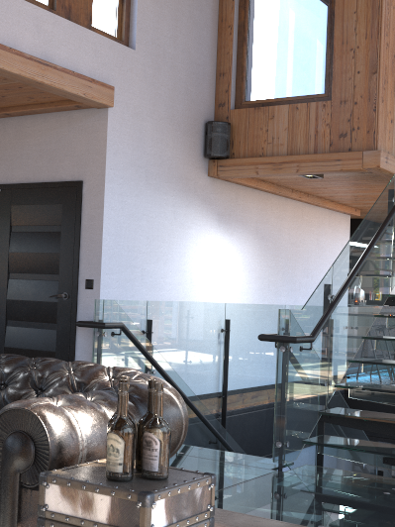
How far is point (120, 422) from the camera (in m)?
2.57
